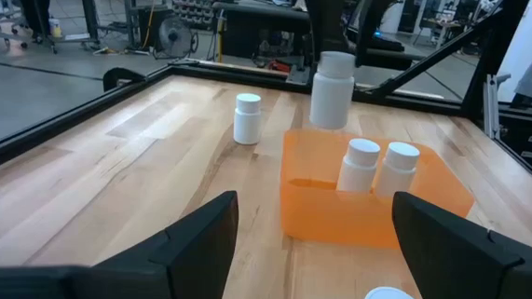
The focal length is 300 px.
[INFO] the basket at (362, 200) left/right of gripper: right
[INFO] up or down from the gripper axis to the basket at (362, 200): down
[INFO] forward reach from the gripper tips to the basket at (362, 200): 14.5cm
